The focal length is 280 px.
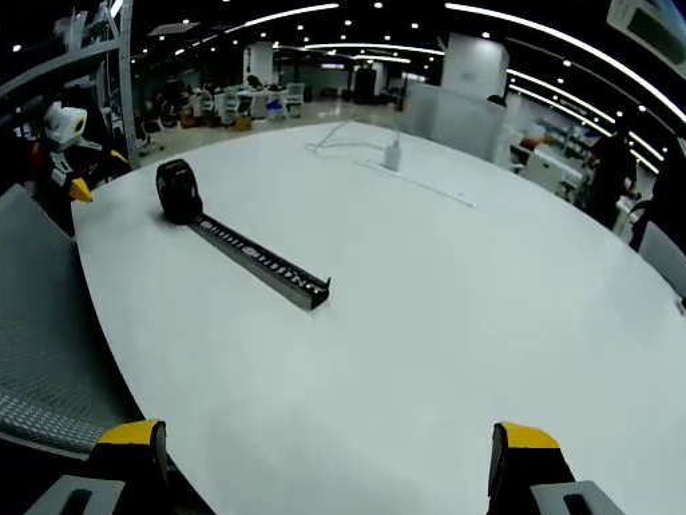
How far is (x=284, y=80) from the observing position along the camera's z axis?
4.639 metres

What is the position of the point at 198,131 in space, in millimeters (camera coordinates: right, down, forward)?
(-2213, -2036, 3716)

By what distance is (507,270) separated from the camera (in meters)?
0.333

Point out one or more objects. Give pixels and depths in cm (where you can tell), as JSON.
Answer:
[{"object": "mesh chair", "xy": [19, 333]}, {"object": "blade", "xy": [264, 262], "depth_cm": 27.9}, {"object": "case", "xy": [178, 190], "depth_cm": 33.5}]

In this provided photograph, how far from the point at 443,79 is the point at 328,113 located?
7.515 ft

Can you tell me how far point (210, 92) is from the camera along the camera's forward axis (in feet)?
12.203

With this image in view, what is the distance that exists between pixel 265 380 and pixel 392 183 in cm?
42.8

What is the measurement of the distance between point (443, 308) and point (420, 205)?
0.237 meters

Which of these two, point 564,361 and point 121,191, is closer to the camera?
point 564,361

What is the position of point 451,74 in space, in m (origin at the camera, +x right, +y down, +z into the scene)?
(1.990, -3.399, 4.122)

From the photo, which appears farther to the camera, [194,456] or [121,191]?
[121,191]

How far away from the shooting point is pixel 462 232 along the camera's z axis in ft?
1.303

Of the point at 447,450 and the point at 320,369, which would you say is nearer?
the point at 447,450

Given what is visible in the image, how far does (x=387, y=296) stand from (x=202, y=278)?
0.606ft

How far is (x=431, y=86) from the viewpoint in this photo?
3.600 ft

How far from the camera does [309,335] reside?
0.726ft

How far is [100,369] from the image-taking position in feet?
0.532

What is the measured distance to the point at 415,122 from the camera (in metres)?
1.202
